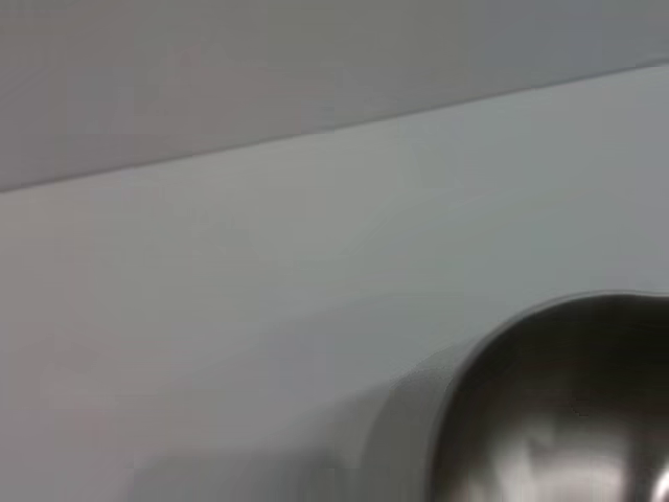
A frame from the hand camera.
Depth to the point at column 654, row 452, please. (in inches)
12.8

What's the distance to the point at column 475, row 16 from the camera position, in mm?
475

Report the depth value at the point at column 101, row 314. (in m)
0.370

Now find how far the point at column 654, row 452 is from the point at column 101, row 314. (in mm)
306

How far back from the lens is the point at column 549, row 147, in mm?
514

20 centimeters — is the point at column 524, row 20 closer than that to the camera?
no

